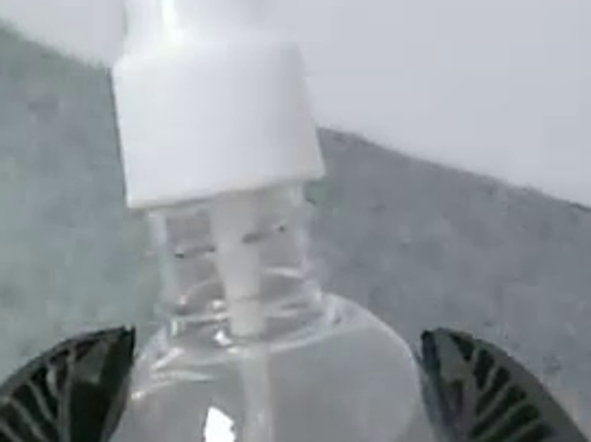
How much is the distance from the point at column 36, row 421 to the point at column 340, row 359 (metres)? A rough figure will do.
0.03 metres.

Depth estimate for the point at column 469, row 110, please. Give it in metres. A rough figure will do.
0.58 metres.

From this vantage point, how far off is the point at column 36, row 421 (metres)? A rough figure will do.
0.11 metres.

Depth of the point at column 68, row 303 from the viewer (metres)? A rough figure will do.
0.48 metres.

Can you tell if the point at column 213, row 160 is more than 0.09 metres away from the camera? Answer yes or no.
Yes.

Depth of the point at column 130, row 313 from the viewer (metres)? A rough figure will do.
0.47 metres.

